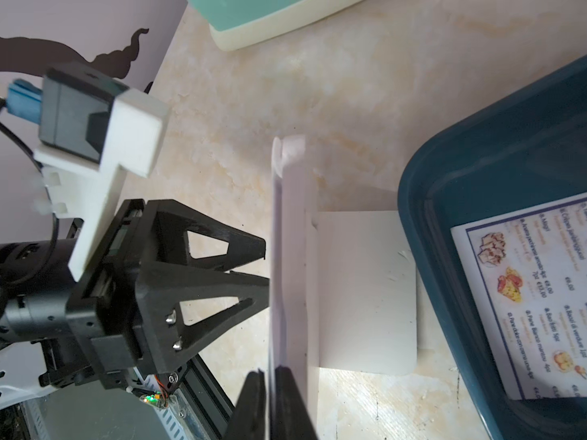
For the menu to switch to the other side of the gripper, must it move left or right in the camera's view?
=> left
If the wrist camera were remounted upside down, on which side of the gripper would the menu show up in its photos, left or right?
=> left
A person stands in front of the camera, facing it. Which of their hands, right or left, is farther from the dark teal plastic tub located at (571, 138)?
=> right
